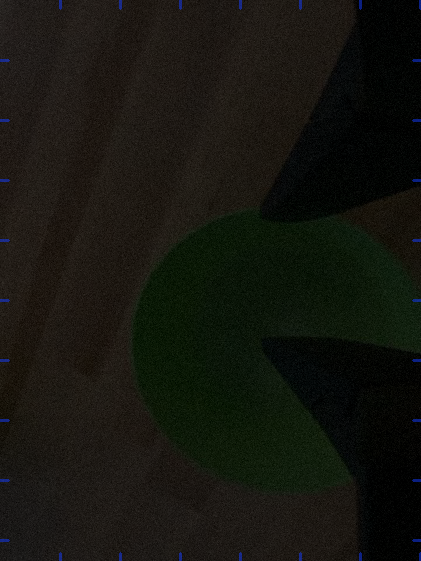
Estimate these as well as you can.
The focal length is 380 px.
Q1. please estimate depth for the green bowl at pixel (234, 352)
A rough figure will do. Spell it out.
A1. twenty centimetres

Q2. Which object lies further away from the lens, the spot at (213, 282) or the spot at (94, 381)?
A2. the spot at (94, 381)

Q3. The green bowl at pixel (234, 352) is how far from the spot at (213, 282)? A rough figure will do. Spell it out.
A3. four centimetres

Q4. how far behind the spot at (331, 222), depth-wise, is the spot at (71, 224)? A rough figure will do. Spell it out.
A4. eight centimetres

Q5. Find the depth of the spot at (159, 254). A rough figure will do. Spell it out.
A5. twenty-one centimetres

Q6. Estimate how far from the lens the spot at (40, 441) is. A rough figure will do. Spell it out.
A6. twenty-four centimetres

